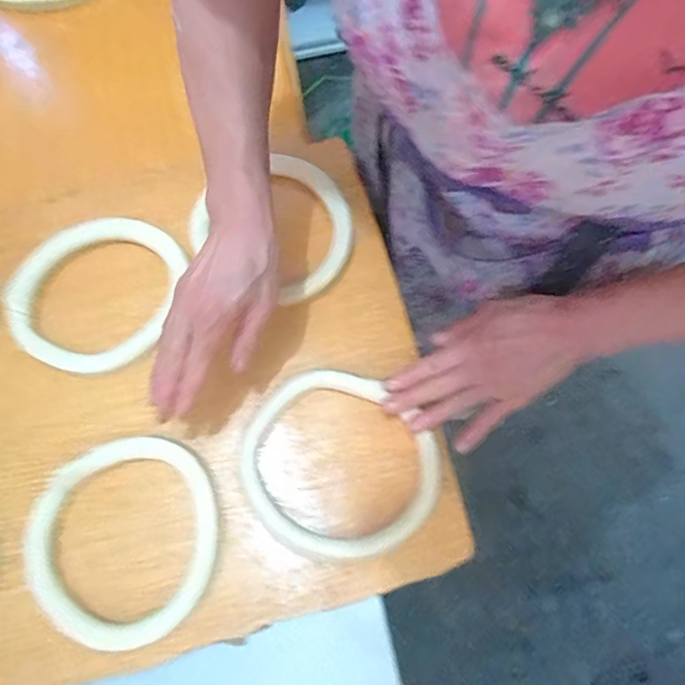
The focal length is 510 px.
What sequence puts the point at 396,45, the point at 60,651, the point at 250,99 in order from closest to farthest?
the point at 396,45 → the point at 250,99 → the point at 60,651

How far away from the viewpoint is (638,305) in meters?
0.368

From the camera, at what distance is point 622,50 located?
0.646 feet

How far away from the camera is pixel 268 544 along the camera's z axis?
426 mm

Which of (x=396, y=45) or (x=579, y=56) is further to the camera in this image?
(x=396, y=45)

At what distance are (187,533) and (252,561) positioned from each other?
0.059 metres

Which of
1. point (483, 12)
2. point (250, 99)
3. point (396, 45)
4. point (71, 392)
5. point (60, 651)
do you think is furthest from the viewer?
point (71, 392)

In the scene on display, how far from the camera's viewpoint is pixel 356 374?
1.507 feet

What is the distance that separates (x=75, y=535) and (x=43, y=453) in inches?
3.16

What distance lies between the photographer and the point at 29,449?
451mm

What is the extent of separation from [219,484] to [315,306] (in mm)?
183

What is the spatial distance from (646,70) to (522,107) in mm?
47

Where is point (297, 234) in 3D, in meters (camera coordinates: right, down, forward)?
(-0.045, -0.108, 0.508)

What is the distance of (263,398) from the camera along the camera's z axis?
0.458 m

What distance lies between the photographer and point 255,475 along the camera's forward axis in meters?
0.431

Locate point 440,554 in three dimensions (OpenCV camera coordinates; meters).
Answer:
(0.079, 0.172, 0.413)

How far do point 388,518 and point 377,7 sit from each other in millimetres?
348

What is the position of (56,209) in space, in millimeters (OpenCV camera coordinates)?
(-298, -138, 533)

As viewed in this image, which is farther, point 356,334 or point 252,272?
point 356,334

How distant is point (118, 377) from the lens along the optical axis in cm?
46.4

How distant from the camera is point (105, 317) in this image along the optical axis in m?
0.489

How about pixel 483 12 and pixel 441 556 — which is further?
pixel 441 556

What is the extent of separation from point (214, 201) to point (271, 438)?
0.201 meters
